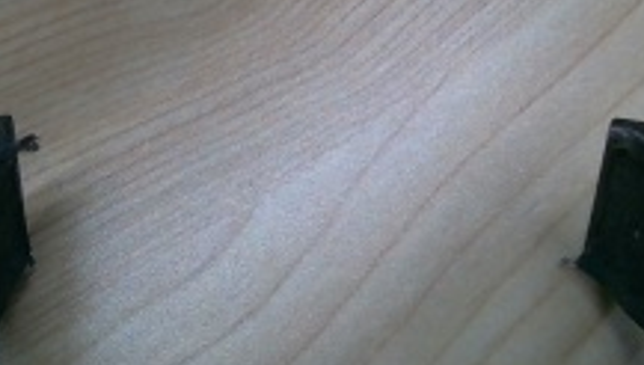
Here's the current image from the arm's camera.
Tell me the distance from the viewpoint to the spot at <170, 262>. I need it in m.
0.097 m

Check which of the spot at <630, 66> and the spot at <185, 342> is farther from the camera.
The spot at <630, 66>

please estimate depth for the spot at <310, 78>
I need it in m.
0.112 m

